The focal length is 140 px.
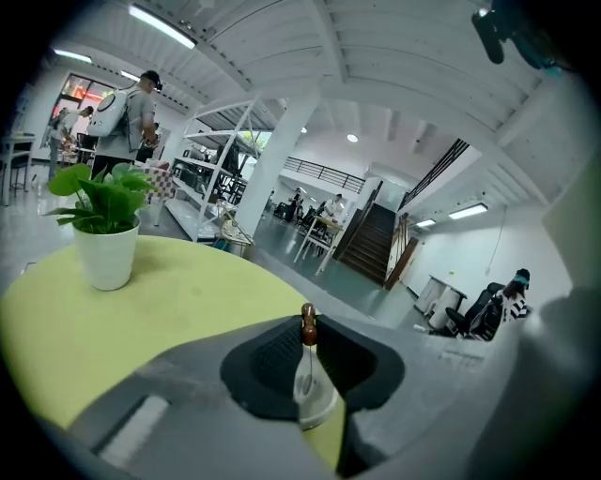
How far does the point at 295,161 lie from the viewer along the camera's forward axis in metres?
6.517

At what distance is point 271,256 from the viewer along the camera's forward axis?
1.751 metres

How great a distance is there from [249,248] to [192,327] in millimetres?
1794

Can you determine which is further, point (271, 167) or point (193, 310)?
point (271, 167)

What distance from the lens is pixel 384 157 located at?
4944 millimetres

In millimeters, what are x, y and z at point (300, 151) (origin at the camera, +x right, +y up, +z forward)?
(-96, 4557, 6446)

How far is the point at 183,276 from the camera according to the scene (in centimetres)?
21.9

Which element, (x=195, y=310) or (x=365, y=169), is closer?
(x=195, y=310)

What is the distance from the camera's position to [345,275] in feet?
7.820

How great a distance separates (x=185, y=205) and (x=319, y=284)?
2.895 meters

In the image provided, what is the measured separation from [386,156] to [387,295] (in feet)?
18.440

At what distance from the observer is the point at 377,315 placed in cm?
147.8

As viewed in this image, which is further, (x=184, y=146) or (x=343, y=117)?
(x=343, y=117)

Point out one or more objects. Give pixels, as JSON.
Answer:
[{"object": "white spoon", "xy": [313, 388]}]

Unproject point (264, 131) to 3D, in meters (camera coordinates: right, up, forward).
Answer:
(-0.578, 1.649, 1.773)

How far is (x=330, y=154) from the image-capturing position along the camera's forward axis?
5878mm

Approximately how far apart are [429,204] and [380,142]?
3.878m

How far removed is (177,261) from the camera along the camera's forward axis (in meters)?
0.241
